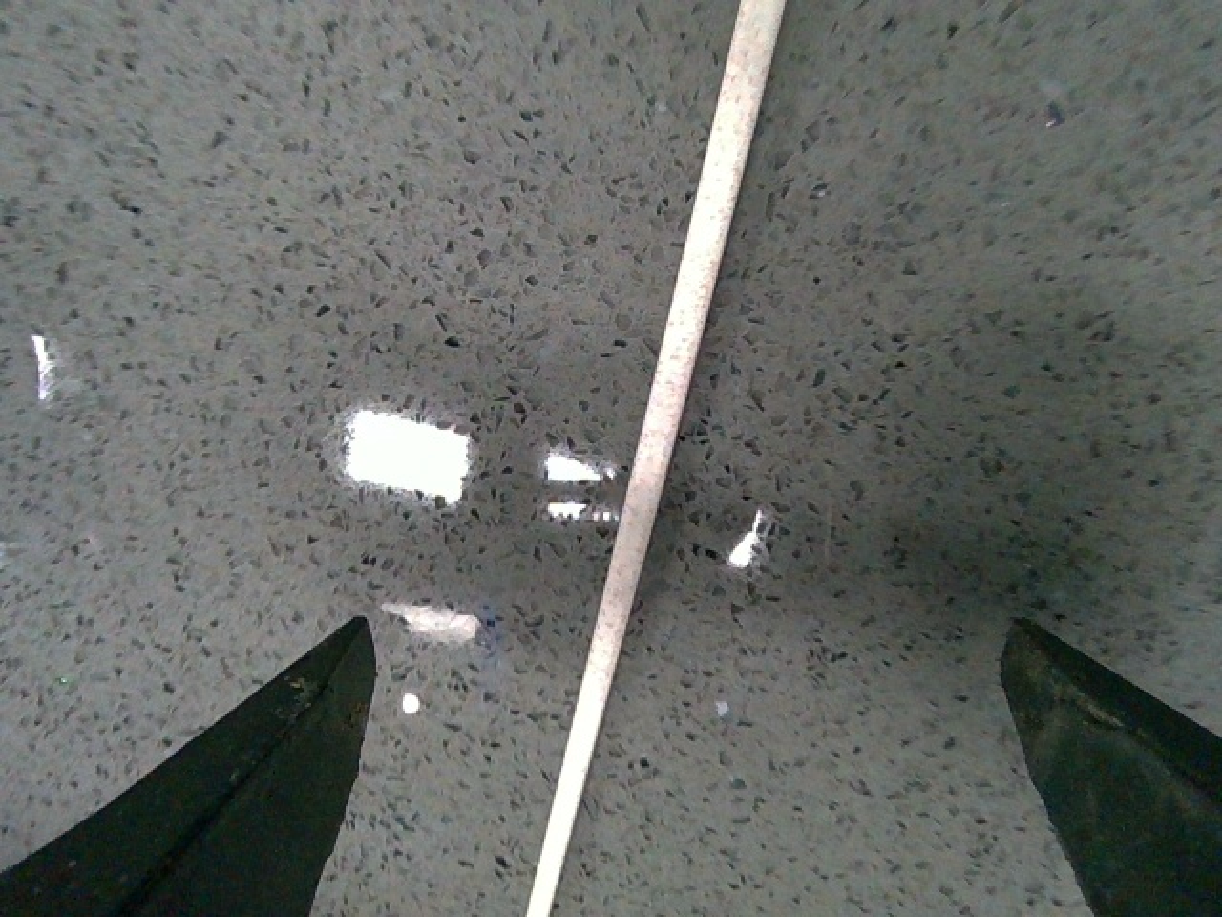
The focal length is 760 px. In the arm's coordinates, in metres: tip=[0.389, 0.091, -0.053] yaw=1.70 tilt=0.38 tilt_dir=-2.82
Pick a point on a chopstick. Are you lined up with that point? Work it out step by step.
Chopstick: pixel (663, 419)
Spot straight below the gripper: (670, 544)
Gap right in the image ≈ -0.002 m
Gap up in the image ≈ 0.025 m
Image right, in the arm's axes = (cos(yaw), sin(yaw)) = (cos(1.70), sin(1.70)) = (-0.129, 0.992)
Image up, in the arm's axes = (-sin(yaw), cos(yaw)) = (-0.992, -0.129)
Move = gap right · image right + gap up · image up = -0.002 · (-0.129, 0.992) + 0.025 · (-0.992, -0.129) = (-0.025, -0.005) m
Goal = tip + move = (0.389, 0.091) + (-0.025, -0.005) = (0.364, 0.086) m
Length of the move = √((-0.025)² + (-0.005)²) = 0.025 m
Lined up (within 0.02 m)? 0.025 ≥ 0.02, so no
